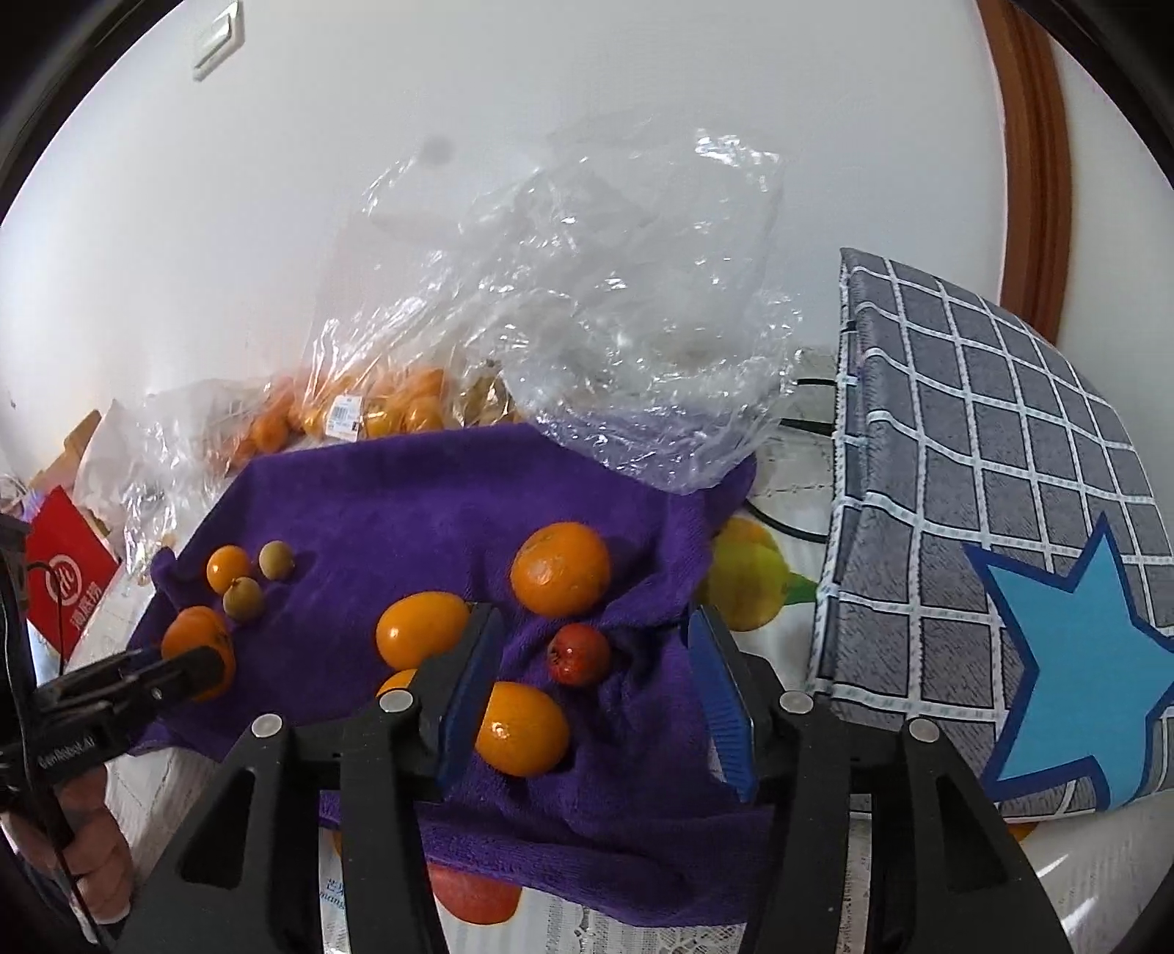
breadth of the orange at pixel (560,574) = 1.6 in
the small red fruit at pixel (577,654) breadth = 0.9 in
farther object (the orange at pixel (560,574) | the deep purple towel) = the orange
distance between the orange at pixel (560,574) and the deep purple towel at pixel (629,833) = 3.9 in
